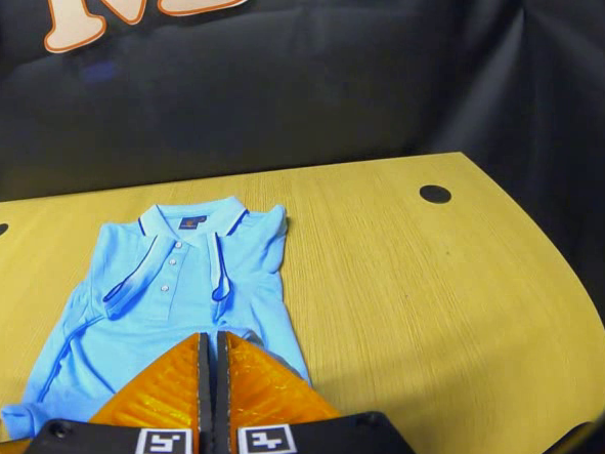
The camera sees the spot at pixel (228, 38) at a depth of 16.6 in.
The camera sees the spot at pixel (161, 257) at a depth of 15.7 in.
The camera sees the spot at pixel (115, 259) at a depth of 15.5 in.
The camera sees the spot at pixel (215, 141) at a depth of 21.3 in.
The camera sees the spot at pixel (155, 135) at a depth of 19.9 in.
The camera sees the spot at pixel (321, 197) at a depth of 20.7 in.
